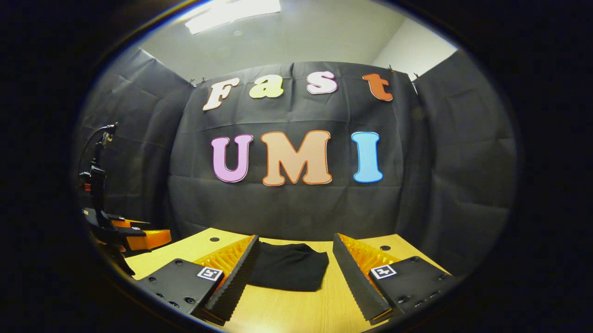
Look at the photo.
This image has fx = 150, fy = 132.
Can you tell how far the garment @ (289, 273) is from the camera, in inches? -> About 14.9 inches
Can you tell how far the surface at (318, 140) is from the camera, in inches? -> About 28.9 inches
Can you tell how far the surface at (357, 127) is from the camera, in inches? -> About 28.2 inches
